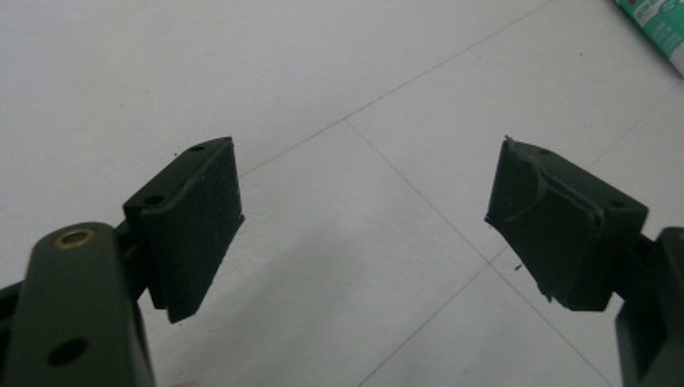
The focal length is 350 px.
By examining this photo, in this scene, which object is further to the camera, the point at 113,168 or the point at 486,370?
the point at 113,168

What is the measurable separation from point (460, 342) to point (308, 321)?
0.05m

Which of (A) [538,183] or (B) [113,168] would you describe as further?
(B) [113,168]

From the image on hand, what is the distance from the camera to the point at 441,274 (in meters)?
0.13

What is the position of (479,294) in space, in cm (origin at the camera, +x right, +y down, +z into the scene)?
(5.1, 3.7, 12.6)

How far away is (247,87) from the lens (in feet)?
0.55

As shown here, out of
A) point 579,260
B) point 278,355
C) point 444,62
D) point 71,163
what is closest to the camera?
point 579,260

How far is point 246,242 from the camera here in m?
0.13

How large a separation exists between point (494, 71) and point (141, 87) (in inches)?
7.06

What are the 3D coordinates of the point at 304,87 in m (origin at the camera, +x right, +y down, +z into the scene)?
(-0.018, -0.052, 0.172)

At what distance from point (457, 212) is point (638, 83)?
0.14 meters

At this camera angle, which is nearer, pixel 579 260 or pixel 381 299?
pixel 579 260

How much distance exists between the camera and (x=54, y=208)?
12.9cm

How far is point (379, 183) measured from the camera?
147 millimetres

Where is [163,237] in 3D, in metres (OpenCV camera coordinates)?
(-0.035, 0.009, 0.068)

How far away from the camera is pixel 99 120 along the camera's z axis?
0.497 feet

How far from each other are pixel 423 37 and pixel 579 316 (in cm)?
15.7

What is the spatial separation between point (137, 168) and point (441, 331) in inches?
5.17

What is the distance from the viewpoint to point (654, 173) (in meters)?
0.16

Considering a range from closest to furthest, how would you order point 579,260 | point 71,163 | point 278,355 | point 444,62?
1. point 579,260
2. point 278,355
3. point 71,163
4. point 444,62

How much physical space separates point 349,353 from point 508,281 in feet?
0.21

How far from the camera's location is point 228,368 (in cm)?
10.7

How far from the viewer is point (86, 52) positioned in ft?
0.56
